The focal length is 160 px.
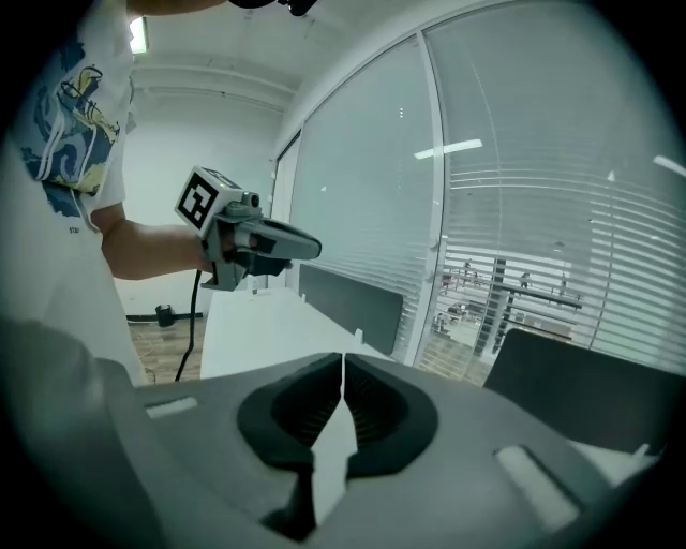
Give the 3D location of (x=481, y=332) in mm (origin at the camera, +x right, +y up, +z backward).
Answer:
(363, -160, -335)

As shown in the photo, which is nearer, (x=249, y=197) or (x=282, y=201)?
(x=249, y=197)

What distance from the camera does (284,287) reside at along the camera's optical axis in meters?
1.339

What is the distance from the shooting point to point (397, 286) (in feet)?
1.807

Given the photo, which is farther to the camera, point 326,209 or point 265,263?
point 326,209

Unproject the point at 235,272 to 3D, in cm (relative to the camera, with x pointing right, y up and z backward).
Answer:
(-14.2, -0.1, -18.9)

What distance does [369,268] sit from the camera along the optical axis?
25.72 inches

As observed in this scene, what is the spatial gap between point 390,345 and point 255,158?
2737 mm

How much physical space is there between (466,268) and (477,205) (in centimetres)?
17.7

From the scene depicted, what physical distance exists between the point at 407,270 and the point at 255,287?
99.9cm

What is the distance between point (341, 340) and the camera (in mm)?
649

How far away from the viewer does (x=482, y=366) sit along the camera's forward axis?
31.6 cm

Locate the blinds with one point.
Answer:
(536,214)

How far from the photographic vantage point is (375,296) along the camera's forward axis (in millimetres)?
598

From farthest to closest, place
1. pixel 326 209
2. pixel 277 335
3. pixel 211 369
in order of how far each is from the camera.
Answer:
1. pixel 326 209
2. pixel 277 335
3. pixel 211 369

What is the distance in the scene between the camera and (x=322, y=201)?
3.101 ft

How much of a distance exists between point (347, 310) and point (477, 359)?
52.6cm

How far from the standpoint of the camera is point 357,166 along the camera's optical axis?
0.702 metres
